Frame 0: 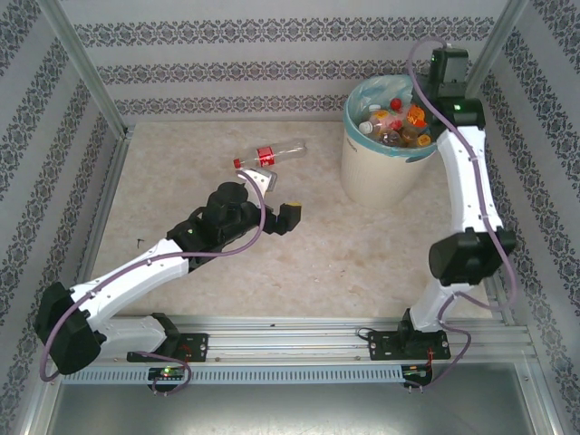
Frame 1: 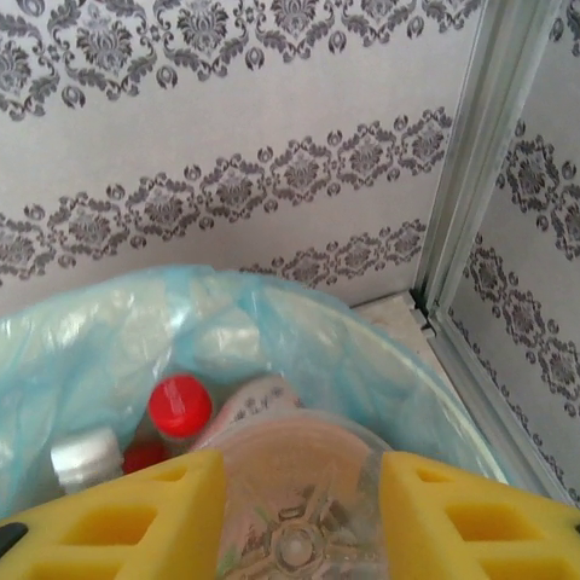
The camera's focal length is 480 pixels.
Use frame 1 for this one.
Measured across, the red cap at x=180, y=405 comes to 32 millimeters.
